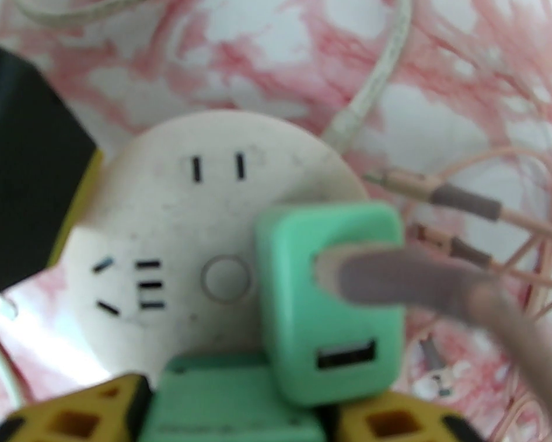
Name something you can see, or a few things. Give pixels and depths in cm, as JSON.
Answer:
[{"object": "pink marbled desk", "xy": [292, 39], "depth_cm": 14.1}, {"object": "green plug", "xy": [230, 436], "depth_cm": 6.4}, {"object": "round socket", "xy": [174, 225], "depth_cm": 10.8}]

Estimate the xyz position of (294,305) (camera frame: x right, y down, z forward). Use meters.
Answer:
(0.004, 0.015, 0.070)

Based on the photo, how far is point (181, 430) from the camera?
6.5 cm

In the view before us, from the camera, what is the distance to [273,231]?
0.238 feet

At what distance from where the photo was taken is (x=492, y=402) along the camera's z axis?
16.8 cm

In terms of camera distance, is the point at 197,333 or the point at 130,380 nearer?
the point at 130,380

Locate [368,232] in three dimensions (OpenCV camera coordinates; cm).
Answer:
(1.7, 0.2, 7.1)

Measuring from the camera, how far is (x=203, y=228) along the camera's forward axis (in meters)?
0.11

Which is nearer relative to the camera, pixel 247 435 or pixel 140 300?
pixel 247 435

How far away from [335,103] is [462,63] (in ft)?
0.23

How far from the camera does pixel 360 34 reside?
0.476 feet

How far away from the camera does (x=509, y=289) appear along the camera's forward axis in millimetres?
164

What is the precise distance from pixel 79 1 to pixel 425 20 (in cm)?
15.2

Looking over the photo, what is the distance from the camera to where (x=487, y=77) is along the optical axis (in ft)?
0.51

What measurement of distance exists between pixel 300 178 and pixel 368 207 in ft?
0.14

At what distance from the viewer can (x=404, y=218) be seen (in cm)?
15.2

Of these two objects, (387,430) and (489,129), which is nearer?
(387,430)

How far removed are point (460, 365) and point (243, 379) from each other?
0.12m
